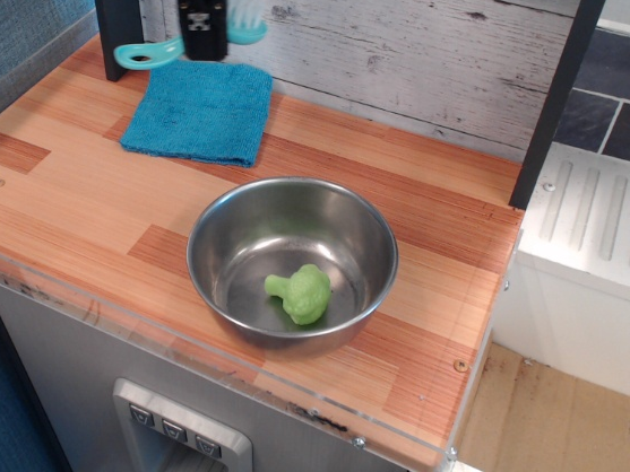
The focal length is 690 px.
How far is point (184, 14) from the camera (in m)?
0.396
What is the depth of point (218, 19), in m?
0.399
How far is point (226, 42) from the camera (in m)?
0.414
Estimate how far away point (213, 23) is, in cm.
40.1
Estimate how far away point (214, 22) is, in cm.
40.0
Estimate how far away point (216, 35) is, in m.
0.417
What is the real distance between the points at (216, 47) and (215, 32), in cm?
1.1
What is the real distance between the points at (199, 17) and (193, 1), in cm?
1.1
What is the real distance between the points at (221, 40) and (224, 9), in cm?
2.3
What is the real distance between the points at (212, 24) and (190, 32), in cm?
1.4
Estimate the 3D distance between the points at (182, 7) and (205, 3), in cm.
1.8
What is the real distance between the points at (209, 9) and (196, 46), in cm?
4.1
